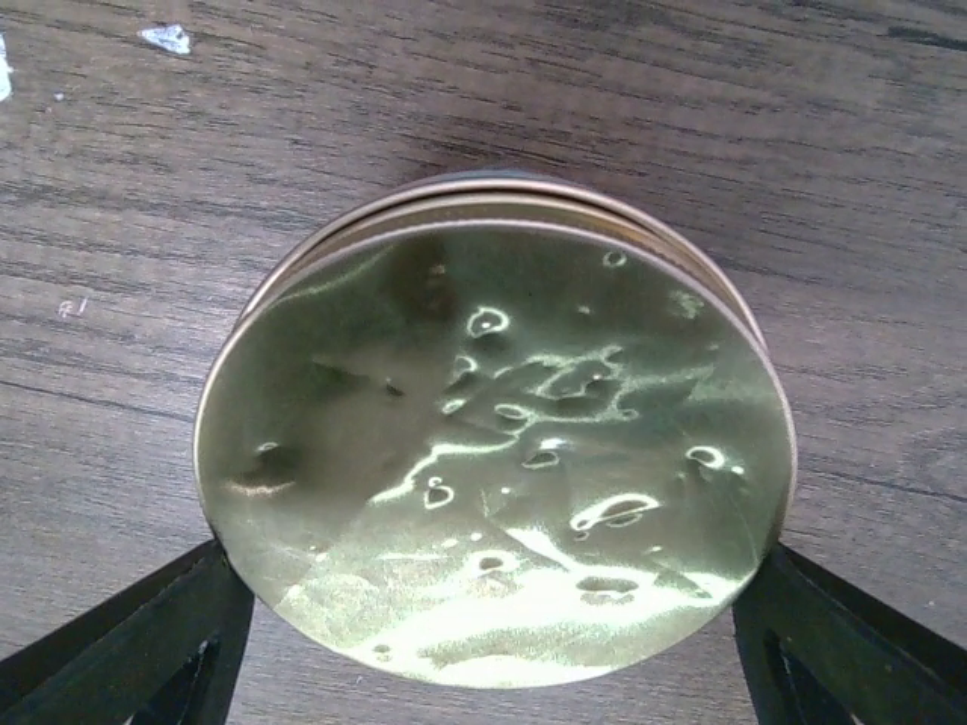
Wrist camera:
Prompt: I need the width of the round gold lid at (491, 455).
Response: 7.9 centimetres

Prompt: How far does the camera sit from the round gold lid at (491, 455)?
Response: 7.9 centimetres

